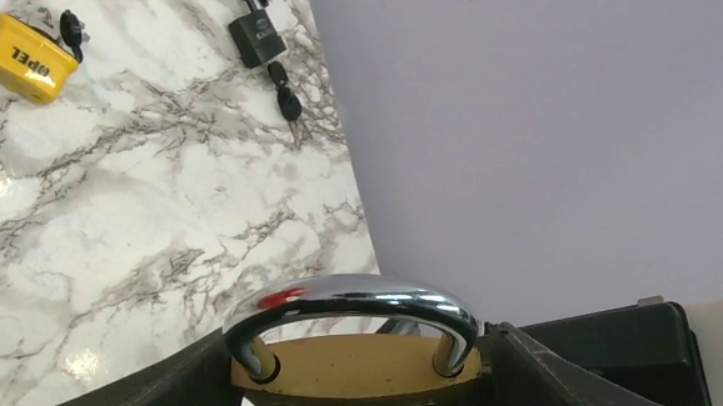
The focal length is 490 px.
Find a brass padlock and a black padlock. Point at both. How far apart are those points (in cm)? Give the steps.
Brass padlock: pixel (349, 382), depth ≈ 13.5 cm
Black padlock: pixel (253, 36), depth ≈ 50.8 cm
Offset across the image ≈ 30.4 cm
Depth offset = 50.8 - 13.5 = 37.3 cm
Distance = √(offset across the image² + depth offset²) = √(30.4² + 37.3²) = 48.1 cm
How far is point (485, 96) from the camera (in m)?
0.628
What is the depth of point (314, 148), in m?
0.625
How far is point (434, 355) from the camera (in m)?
0.141
